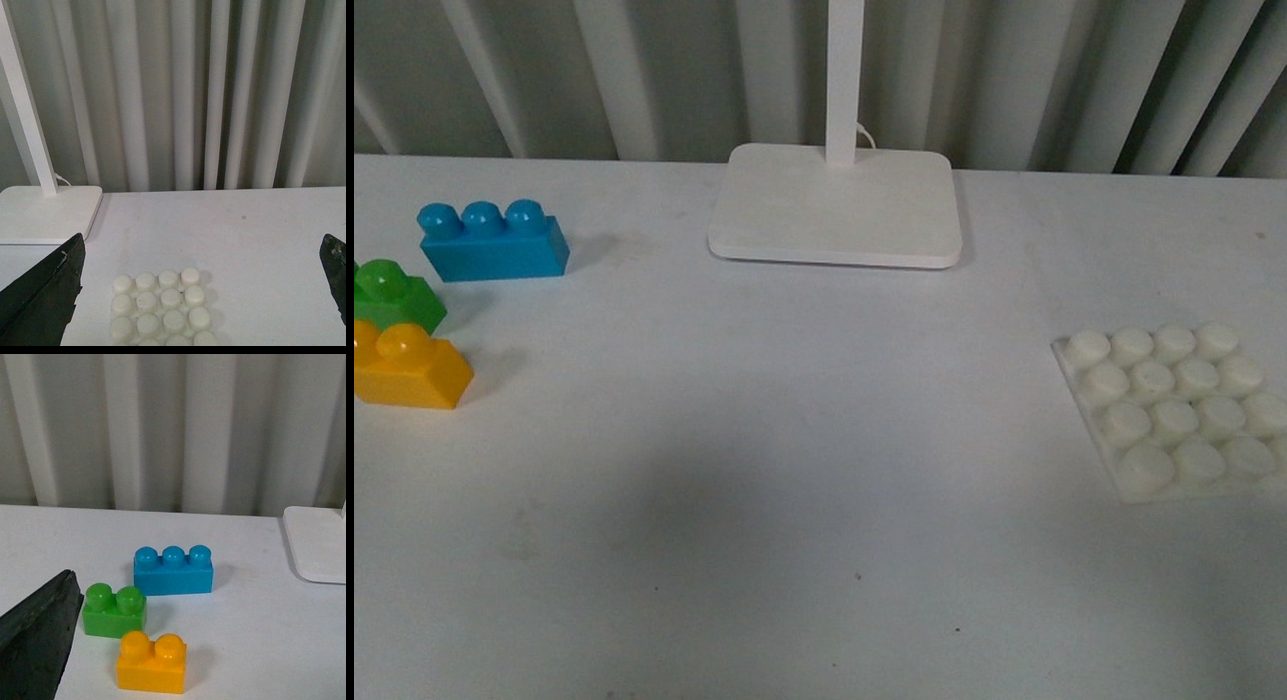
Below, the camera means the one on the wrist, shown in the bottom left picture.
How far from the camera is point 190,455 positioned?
24.86 inches

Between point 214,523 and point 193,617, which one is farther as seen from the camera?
point 214,523

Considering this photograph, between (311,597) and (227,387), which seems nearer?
(311,597)

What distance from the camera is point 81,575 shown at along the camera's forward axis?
0.519m

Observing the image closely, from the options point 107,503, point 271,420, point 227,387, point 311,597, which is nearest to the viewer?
point 311,597

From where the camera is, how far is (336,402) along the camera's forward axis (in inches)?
22.20

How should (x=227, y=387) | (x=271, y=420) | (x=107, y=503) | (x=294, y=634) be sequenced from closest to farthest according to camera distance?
1. (x=294, y=634)
2. (x=227, y=387)
3. (x=271, y=420)
4. (x=107, y=503)

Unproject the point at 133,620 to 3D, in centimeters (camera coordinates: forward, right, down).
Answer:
(40.5, -4.1, 9.7)

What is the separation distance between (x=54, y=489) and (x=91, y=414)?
0.483 feet

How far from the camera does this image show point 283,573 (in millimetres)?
526

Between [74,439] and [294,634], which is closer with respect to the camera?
[294,634]

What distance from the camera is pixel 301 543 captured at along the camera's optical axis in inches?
21.86

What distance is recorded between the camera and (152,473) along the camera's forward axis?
675mm

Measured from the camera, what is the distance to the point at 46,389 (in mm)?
589

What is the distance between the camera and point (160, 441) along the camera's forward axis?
0.649 m

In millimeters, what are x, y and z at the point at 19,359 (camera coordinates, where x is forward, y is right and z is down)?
(556, -222, -244)

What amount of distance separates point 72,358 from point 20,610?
0.578m

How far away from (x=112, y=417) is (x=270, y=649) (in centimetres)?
41.4

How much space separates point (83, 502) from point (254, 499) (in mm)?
322

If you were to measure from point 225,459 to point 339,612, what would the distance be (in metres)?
0.295

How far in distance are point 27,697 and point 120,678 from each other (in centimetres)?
30.8

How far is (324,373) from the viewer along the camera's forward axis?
54.1cm

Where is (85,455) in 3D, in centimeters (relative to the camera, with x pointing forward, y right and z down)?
(67.7, -15.3, -12.6)
